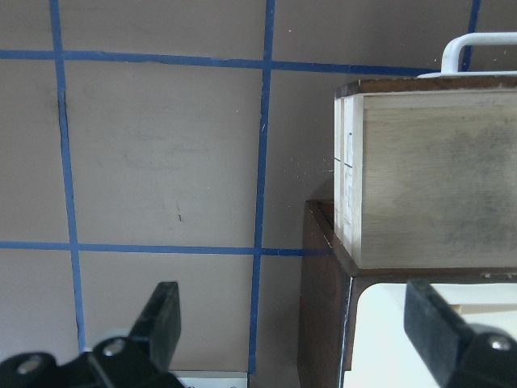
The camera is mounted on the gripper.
- Is the handle at x=477, y=38 on the gripper's right or left side?
- Right.
- Tell me whether the handle at x=477, y=38 is above or below the gripper axis in the wrist view, and how far. A rough figure will do.
- Up: 0.13 m.
- how much further forward from the gripper tips to the handle at x=477, y=38
A rough figure will do.
- Around 0.17 m.
